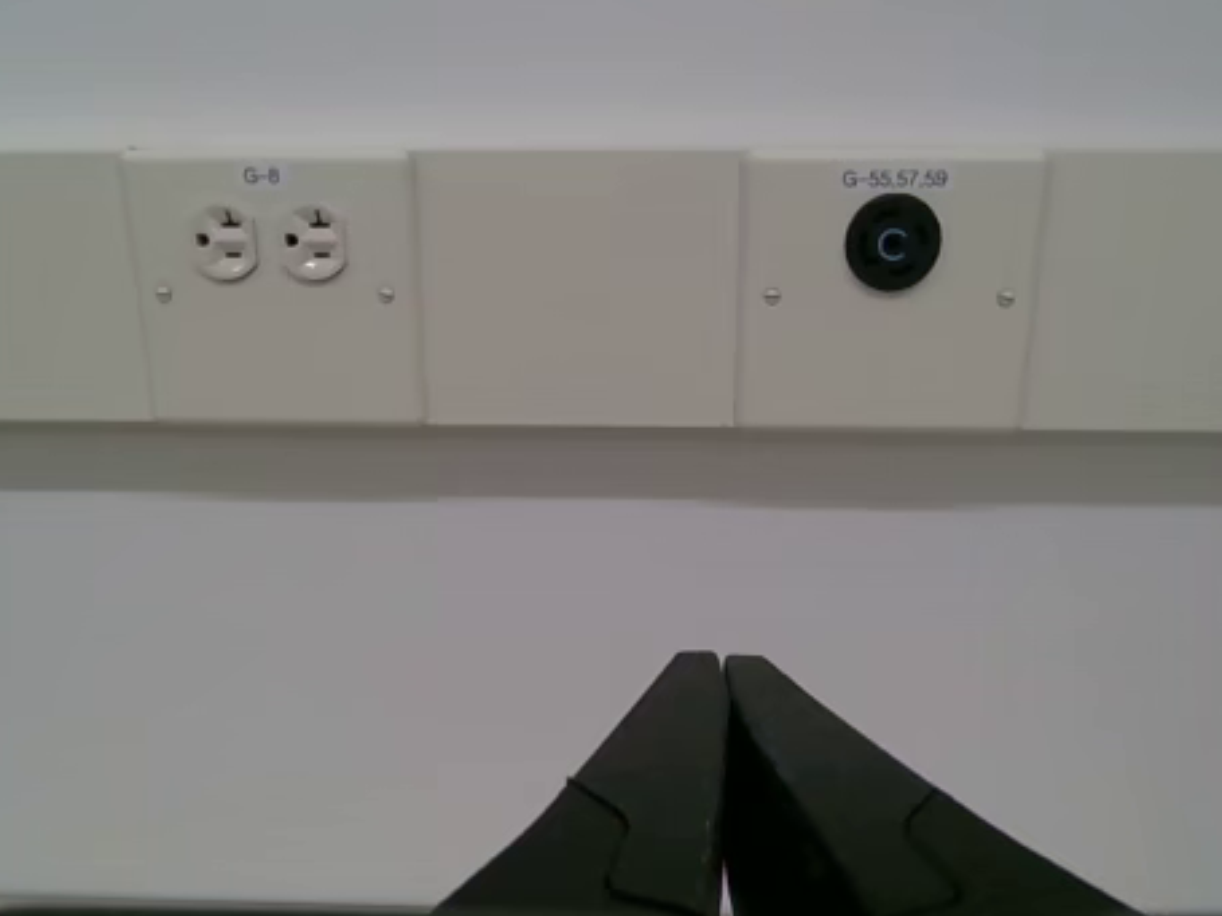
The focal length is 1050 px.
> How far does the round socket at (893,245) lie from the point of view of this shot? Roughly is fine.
About 422 mm.
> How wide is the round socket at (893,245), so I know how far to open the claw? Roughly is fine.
That'd be about 38 mm.
